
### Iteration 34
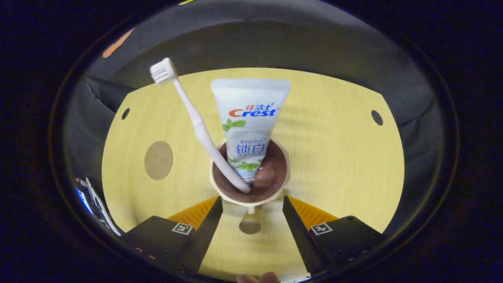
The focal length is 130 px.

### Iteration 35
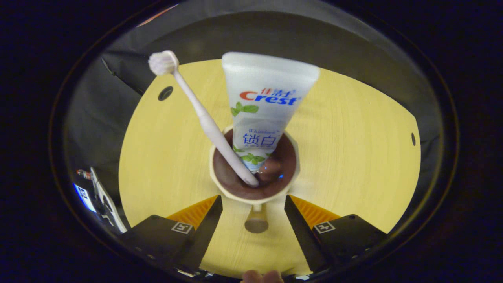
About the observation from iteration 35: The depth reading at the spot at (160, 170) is 20.8 cm.
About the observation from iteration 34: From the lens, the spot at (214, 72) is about 29.0 cm away.
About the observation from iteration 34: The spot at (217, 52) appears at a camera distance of 22.2 cm.
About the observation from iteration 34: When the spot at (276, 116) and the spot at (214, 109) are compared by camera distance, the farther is the spot at (214, 109).
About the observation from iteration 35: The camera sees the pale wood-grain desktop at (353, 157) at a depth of 18.5 cm.
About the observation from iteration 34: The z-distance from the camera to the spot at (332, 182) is 19.3 cm.
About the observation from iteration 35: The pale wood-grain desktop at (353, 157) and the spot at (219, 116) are 27.5 cm apart.
